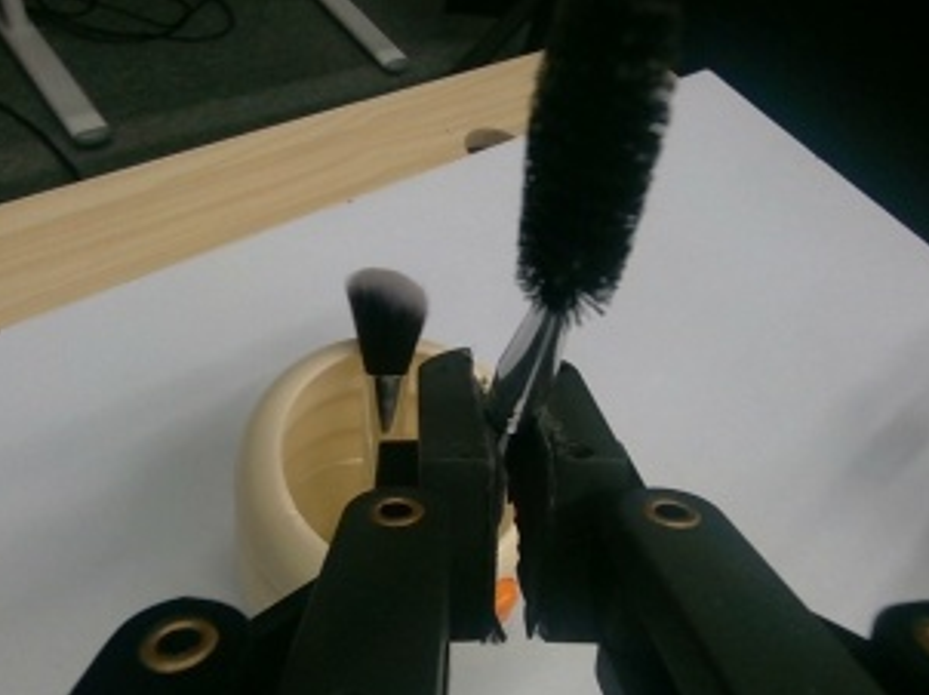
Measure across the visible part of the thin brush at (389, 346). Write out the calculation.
Actual span ≈ 1.9 cm
Opposite edges: (360, 353), (417, 341)
Span in pixels = √((417 - 360)² + (353 - 341)²) = 58 px
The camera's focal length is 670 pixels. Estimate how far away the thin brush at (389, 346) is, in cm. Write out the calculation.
Depth = focal length × actual span / span in pixels = 670 × 1.9 / 58 = 21.9 cm
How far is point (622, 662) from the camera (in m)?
0.069
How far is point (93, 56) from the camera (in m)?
1.358
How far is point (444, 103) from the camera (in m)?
0.511
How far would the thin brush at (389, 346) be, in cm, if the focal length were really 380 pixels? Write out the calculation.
Depth = focal length × actual span / span in pixels = 380 × 1.9 / 58 = 12.4 cm
